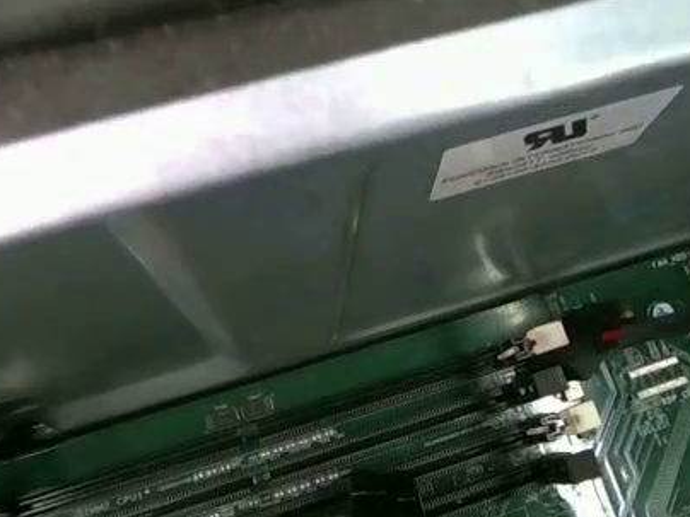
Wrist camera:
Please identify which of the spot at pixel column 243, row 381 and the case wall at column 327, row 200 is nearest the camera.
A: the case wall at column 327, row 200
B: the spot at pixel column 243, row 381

A

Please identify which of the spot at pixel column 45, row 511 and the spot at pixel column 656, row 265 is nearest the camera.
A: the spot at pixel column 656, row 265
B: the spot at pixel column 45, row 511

B

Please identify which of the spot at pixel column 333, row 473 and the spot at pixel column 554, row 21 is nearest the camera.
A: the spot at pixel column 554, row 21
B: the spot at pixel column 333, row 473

A

